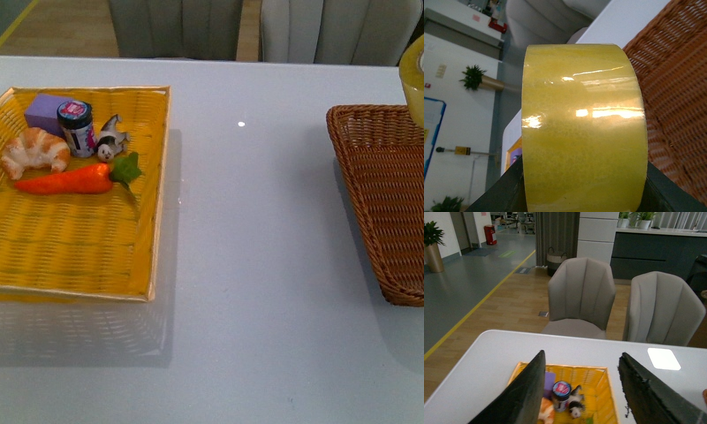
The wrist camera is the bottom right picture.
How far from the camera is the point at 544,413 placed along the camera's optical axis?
42.3 cm

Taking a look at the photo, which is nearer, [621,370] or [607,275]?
[621,370]

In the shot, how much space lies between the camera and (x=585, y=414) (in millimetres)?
452

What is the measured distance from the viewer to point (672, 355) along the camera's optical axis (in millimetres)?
702

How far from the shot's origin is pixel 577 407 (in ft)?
1.443

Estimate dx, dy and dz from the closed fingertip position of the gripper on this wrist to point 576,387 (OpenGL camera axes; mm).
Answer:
(22, -162, -377)

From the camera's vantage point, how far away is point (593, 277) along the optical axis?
1128 mm

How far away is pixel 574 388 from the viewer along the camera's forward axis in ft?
1.703

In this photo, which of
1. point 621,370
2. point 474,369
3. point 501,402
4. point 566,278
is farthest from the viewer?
point 566,278

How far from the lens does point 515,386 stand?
0.071 meters

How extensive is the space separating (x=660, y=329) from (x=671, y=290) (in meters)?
0.254

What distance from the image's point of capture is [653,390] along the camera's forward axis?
2.68 inches

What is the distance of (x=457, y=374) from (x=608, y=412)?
480 mm

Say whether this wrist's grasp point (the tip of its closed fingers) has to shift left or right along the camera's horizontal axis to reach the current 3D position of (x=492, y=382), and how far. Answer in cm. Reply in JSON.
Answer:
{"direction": "left", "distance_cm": 23.6}

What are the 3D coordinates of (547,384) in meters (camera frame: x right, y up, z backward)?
(-0.046, -0.168, -0.457)

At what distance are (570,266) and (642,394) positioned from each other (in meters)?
1.135

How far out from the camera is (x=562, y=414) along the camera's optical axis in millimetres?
453

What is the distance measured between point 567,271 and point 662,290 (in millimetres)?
589

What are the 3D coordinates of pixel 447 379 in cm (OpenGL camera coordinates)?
(-37.5, -18.9, -55.5)

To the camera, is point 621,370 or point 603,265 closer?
point 621,370

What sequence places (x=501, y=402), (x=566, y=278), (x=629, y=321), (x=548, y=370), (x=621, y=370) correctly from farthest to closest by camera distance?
(x=566, y=278) > (x=629, y=321) > (x=548, y=370) > (x=621, y=370) > (x=501, y=402)

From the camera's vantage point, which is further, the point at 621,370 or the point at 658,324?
the point at 658,324

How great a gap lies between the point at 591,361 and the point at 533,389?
57.9cm

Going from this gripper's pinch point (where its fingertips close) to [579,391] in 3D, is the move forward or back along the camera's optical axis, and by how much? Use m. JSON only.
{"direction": "forward", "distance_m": 0.376}

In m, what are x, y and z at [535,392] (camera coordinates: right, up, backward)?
(-0.013, -0.032, -0.077)

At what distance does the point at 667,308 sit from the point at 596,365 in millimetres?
703

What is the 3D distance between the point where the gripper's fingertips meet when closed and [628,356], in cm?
2.6
